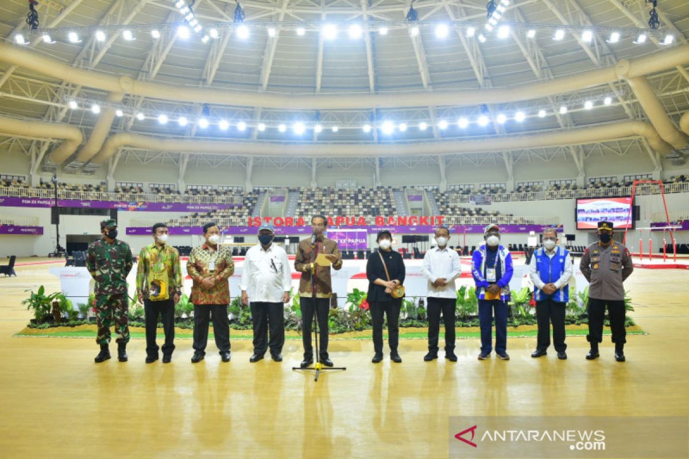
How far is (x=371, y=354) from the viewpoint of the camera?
18.1 feet

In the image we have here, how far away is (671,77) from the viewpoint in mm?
24312

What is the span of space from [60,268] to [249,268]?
14.5ft

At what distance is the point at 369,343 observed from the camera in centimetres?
605

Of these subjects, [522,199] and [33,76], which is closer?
[33,76]

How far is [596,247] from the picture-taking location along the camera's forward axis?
530cm

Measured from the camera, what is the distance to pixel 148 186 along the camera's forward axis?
34.0 metres

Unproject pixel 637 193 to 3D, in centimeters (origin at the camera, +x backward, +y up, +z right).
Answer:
(-2947, 234, 1878)

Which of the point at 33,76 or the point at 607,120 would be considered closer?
the point at 33,76

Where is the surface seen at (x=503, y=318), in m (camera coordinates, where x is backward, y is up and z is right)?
(-5.32, -1.03, 1.84)

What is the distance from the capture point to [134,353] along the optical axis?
5.61 meters

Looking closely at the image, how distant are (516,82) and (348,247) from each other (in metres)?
14.2

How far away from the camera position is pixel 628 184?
3028 centimetres

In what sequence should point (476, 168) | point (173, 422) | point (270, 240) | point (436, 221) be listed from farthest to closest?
point (476, 168) > point (436, 221) > point (270, 240) > point (173, 422)

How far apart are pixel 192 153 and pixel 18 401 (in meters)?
30.3

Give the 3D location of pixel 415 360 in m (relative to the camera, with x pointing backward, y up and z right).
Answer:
(-5.21, -1.48, 0.81)

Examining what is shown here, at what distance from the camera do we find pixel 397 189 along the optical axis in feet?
116

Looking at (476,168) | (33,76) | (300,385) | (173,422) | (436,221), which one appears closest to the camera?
(173,422)

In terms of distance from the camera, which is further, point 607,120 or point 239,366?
point 607,120

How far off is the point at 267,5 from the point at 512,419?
70.5ft

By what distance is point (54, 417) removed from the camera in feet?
11.6

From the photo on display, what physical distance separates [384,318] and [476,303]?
1.46 metres

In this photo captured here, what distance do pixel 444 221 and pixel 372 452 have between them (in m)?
27.8
